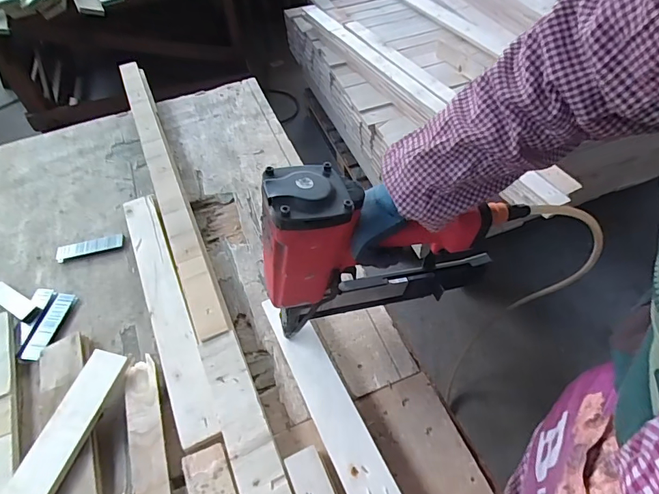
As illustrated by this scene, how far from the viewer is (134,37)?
153.3 centimetres

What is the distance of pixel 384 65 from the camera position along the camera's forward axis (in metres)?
1.291

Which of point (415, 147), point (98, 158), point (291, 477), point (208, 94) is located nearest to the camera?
point (415, 147)

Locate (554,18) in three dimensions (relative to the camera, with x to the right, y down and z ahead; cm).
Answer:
(15.8, -16.0, 30.5)

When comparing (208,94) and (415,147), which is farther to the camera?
(208,94)

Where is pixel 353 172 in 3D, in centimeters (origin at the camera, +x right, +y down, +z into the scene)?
(8.6, -27.0, 156.5)

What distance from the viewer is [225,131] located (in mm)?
886

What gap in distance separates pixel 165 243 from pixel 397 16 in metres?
1.400

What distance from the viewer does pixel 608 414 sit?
0.957ft

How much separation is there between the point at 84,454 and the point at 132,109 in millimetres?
674

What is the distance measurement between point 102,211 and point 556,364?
1162 millimetres

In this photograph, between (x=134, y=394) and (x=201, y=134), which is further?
(x=201, y=134)

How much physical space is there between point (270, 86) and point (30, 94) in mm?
974

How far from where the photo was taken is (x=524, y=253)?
1.322m

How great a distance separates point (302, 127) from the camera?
6.232 feet

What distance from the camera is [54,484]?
467 mm

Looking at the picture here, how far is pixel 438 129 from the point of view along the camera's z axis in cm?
38.1

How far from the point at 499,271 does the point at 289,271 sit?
3.499 ft

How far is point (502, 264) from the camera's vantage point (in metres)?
1.333

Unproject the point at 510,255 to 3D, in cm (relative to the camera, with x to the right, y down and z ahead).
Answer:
(55.0, 2.6, 132.2)

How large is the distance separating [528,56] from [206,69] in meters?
1.684

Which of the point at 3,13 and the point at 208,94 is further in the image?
the point at 3,13

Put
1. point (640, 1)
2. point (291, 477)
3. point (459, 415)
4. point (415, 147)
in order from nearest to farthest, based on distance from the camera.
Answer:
point (640, 1), point (415, 147), point (291, 477), point (459, 415)
